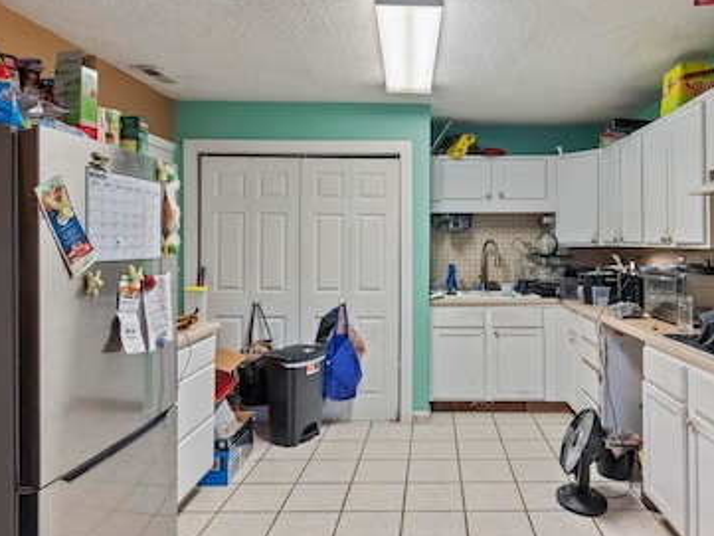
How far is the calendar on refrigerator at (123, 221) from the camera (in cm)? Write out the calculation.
Endpoints: (120, 173), (120, 262)
Real size ≈ 28.2 cm
Apparent size = 262 − 173 = 89 px
Focal length ≈ 500 px
Depth = focal length × real size / apparent size = 500 × 28.2 / 89 = 158.4 cm
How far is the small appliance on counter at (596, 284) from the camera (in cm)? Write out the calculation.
Endpoints: (578, 286), (618, 286)
Real size ≈ 29.5 cm
Apparent size = 618 − 578 = 40 px
Depth = focal length × real size / apparent size = 500 × 29.5 / 40 = 368.8 cm
